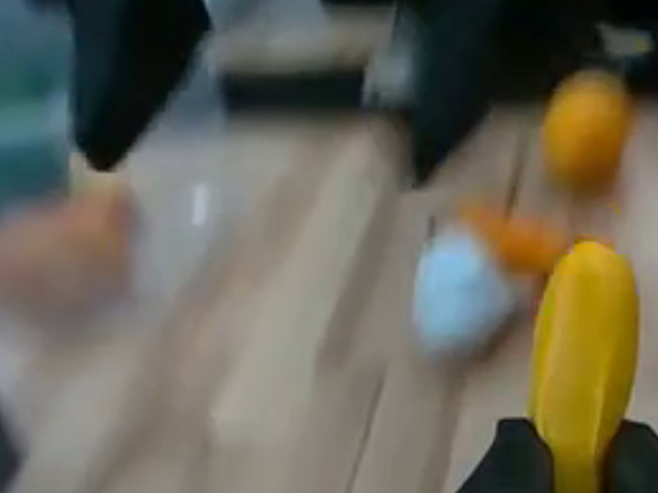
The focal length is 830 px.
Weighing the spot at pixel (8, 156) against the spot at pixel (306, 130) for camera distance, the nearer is the spot at pixel (8, 156).
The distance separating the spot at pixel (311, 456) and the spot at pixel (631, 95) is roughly 37.0cm.
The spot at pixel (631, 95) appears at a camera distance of 59.3cm.
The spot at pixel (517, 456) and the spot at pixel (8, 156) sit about 39.6cm from each other.
